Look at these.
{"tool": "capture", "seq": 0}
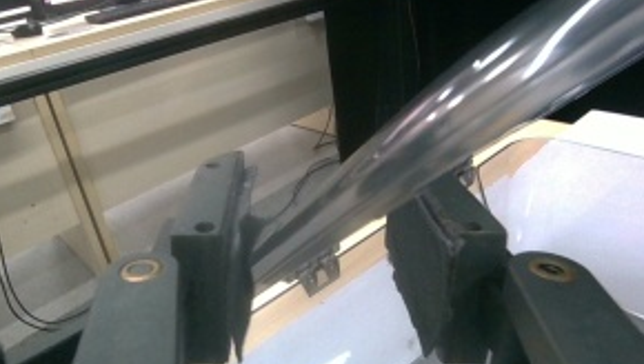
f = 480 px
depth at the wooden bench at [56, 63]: 2.7 feet
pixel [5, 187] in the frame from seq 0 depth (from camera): 3.6 feet
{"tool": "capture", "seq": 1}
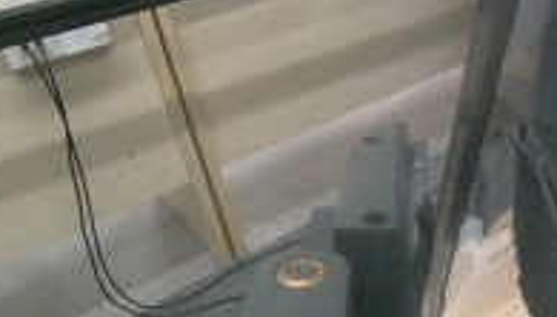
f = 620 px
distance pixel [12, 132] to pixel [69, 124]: 0.3 feet
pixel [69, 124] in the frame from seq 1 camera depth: 4.1 feet
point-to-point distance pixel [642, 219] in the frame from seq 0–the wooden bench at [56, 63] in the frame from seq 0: 2.9 feet
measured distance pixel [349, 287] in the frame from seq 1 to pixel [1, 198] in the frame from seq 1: 4.2 feet
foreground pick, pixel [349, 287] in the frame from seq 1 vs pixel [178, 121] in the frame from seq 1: Pixel [349, 287] in the frame from seq 1
